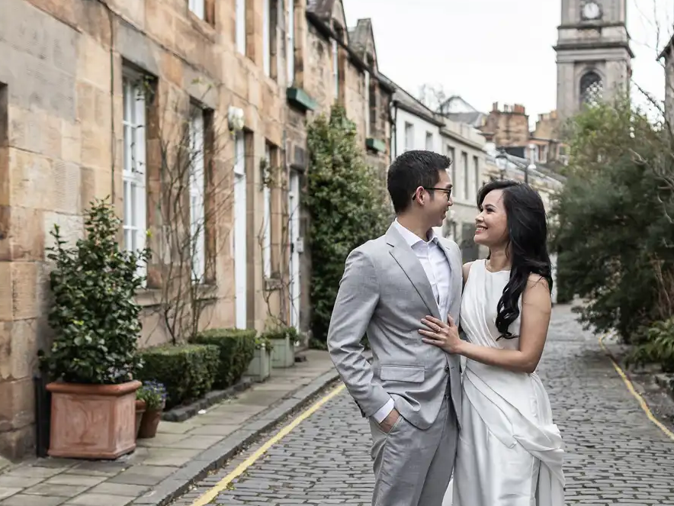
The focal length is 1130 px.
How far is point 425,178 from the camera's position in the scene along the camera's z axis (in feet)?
14.2

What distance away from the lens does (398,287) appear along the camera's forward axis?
4.24 meters

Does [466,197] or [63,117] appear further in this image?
[466,197]

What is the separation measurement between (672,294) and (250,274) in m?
6.33

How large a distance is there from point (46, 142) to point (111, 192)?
4.93 ft

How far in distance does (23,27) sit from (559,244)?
36.8 feet

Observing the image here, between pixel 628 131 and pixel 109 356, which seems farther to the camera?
pixel 628 131

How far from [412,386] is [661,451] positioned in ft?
19.1

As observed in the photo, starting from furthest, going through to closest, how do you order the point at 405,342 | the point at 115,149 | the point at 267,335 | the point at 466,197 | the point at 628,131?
the point at 466,197 → the point at 628,131 → the point at 267,335 → the point at 115,149 → the point at 405,342

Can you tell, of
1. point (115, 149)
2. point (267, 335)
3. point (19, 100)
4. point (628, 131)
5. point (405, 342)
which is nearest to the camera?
point (405, 342)

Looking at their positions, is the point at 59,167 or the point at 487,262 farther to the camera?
the point at 59,167

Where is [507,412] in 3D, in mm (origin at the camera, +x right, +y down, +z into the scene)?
(663, 621, 4341)

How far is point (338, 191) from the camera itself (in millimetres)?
20357

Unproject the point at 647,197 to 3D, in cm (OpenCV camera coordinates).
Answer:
(480, -87, 1712)

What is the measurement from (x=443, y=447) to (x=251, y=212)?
12285 millimetres

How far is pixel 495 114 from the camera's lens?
71199 millimetres

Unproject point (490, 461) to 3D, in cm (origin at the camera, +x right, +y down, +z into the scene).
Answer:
(59, 81, 431)

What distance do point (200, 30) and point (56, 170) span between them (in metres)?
5.14

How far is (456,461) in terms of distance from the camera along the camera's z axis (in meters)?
4.41

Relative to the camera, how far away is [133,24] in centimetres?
1146

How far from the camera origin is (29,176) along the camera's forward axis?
29.0 ft

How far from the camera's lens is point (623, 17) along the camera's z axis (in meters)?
75.4

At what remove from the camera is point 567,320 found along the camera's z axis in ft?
105
